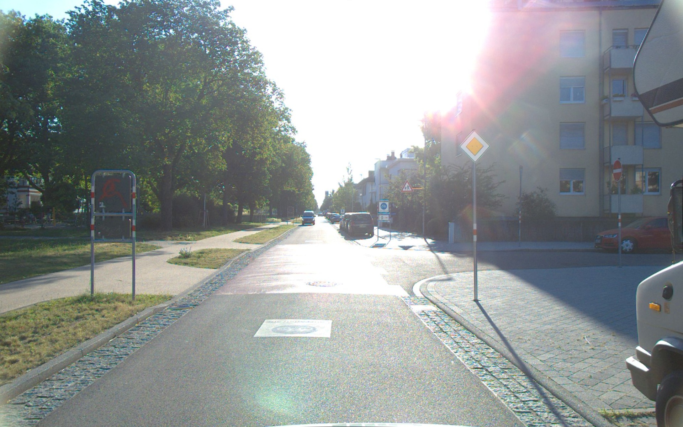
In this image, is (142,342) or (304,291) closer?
(142,342)

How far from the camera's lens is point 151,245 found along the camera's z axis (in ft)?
79.9

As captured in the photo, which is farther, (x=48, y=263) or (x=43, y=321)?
(x=48, y=263)

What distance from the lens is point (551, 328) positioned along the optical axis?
7842 mm

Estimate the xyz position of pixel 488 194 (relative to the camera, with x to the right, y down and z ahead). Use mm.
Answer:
(8406, -867, 34139)

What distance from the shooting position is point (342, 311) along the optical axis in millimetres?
9284

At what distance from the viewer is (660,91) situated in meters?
3.41

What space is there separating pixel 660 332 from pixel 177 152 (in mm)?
31755

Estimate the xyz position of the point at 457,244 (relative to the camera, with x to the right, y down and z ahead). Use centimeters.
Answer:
(526, 157, 2738)

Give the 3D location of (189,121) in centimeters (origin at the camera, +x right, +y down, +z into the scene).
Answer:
(-871, -466, 3167)

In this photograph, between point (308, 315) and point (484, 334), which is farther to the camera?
point (308, 315)

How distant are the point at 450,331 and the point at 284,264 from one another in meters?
10.0

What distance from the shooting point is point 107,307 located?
370 inches

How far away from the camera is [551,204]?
36.0m

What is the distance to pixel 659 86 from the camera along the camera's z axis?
3435 mm

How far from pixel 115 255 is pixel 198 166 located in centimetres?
2449

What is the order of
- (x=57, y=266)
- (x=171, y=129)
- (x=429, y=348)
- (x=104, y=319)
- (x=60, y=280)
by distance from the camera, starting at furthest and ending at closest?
(x=171, y=129) → (x=57, y=266) → (x=60, y=280) → (x=104, y=319) → (x=429, y=348)

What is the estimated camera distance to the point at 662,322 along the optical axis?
3.71m

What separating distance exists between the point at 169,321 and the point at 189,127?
2772cm

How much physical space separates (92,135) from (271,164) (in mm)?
37073

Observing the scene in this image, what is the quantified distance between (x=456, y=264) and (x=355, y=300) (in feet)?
25.8

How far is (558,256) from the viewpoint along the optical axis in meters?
21.5

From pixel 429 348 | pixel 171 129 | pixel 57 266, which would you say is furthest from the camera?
pixel 171 129
